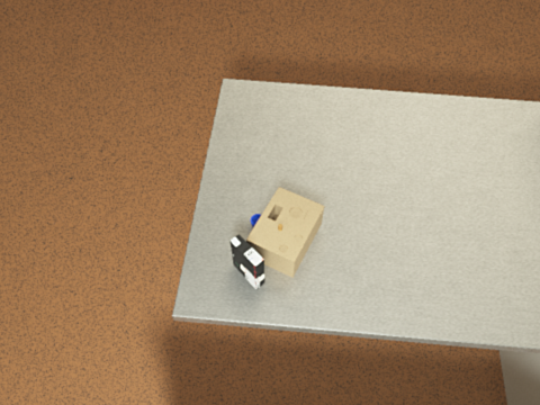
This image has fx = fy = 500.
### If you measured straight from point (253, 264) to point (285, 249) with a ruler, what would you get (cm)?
9

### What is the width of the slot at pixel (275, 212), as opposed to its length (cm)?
2

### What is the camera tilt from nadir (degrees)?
33

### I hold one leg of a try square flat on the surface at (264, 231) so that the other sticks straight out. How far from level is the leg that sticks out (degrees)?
90

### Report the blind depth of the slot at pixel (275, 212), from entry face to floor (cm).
4

